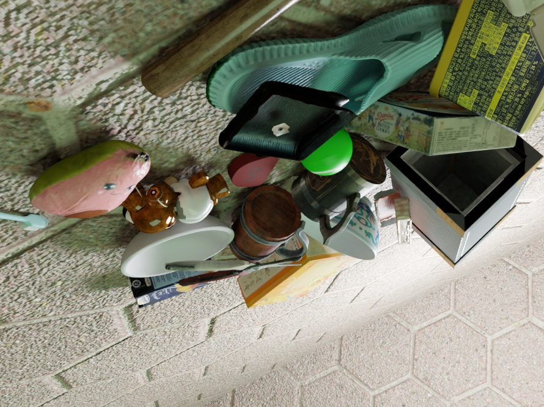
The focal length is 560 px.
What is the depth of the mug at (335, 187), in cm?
74.1
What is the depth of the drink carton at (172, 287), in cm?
88.1
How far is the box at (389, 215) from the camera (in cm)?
85.8
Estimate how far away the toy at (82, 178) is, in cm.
52.8
